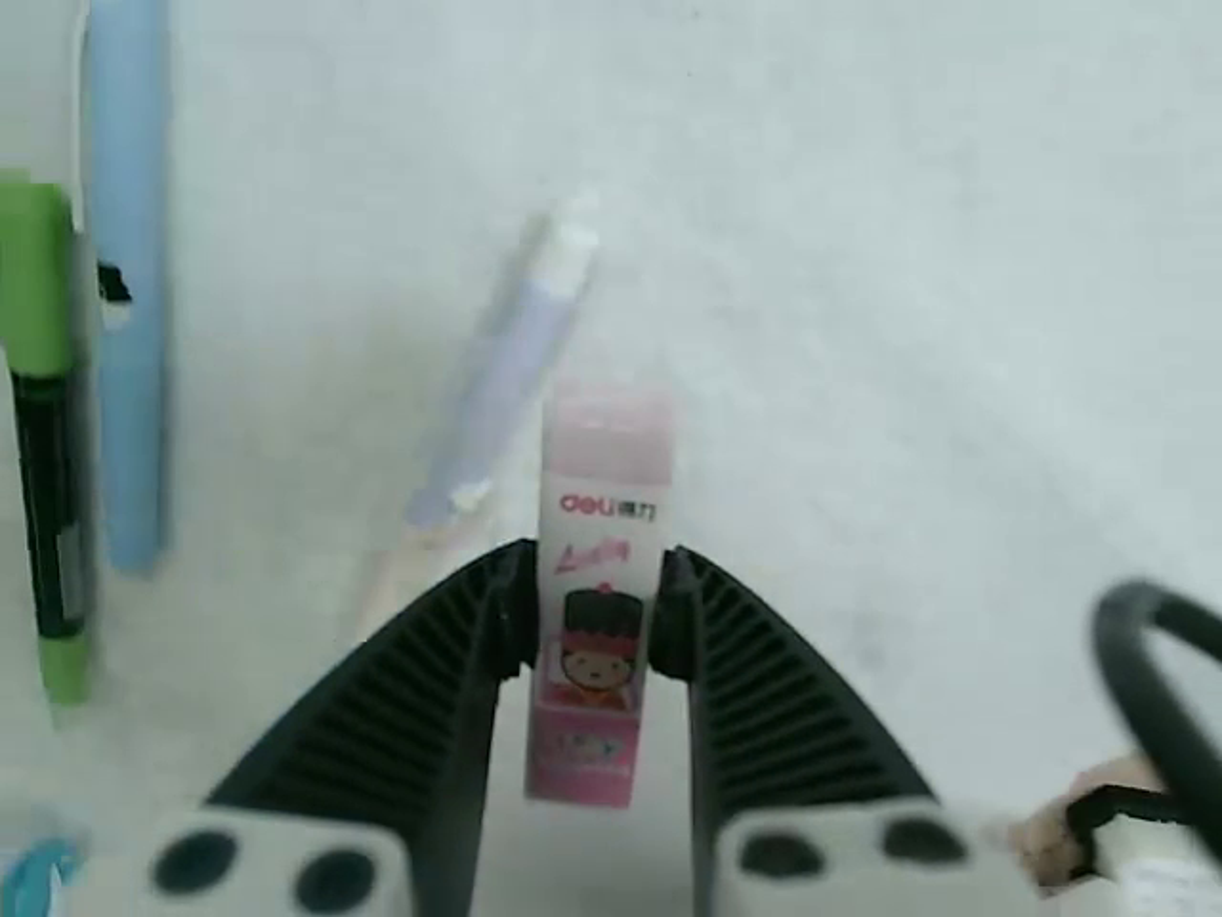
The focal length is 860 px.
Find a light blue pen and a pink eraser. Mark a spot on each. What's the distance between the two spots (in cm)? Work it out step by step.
Light blue pen: at (125, 37), depth ~ 16.6 cm
Pink eraser: at (613, 545), depth ~ 12.1 cm
Offset in the image plane ~ 13.3 cm
Depth offset = 16.6 - 12.1 = 4.5 cm
Straight-line distance = sqrt(offset in the image plane**2 + depth offset**2) = sqrt(13.3**2 + 4.5**2) = 14.0 cm
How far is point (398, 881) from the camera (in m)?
0.072
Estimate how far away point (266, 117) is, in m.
0.173
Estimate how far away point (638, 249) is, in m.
0.188
